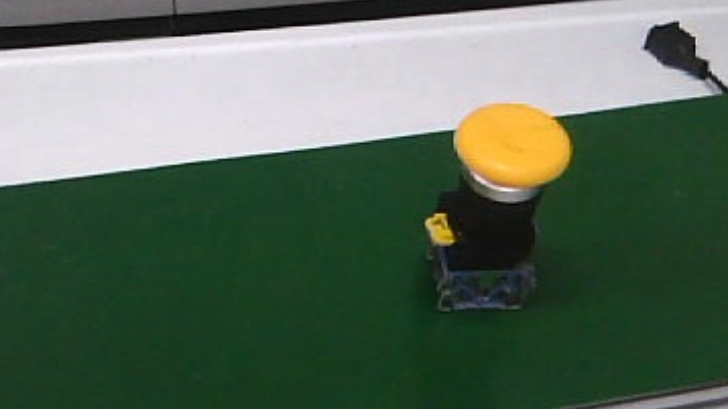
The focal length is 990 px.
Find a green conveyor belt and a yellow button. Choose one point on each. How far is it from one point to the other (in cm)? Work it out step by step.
Green conveyor belt: at (1, 348), depth ≈ 35.6 cm
Yellow button: at (511, 145), depth ≈ 32.6 cm
Gap in the image plane ≈ 18.8 cm
Depth gap = 35.6 - 32.6 = 3.0 cm
Distance = √(gap in the image plane² + depth gap²) = √(18.8² + 3.0²) = 19.0 cm
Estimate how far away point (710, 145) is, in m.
0.440
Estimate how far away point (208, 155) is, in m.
0.525
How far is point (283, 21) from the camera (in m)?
0.603
